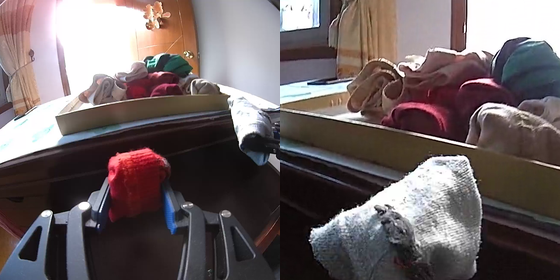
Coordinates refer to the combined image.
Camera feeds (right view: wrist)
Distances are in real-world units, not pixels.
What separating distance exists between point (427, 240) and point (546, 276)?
0.084 m

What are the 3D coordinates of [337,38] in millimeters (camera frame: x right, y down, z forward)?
(-324, -425, 1182)

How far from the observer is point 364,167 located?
199 millimetres

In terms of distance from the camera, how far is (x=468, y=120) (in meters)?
0.259

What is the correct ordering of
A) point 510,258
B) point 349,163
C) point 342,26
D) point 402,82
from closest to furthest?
1. point 510,258
2. point 349,163
3. point 402,82
4. point 342,26

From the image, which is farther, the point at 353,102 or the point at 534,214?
the point at 353,102

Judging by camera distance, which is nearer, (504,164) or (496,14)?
(504,164)

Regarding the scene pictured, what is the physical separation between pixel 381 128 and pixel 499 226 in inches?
3.87

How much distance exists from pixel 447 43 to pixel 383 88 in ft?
3.289

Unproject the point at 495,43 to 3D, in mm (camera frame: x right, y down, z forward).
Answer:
(333, -429, 1276)

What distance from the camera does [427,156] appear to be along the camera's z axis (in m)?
0.186

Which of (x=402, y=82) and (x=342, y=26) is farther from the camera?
(x=342, y=26)

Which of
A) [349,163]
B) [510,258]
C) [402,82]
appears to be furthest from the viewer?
[402,82]

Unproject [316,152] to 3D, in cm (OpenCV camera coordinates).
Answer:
(-8.0, 0.8, 22.8)

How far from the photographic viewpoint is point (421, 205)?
0.316 ft

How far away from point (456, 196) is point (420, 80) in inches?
8.16

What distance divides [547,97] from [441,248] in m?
0.172

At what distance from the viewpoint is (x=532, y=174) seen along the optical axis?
15.5cm

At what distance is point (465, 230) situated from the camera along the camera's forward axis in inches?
3.93

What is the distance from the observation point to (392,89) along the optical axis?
0.313 m

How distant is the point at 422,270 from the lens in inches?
3.39

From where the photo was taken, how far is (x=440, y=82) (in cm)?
28.9

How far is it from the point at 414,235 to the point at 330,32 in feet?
4.095
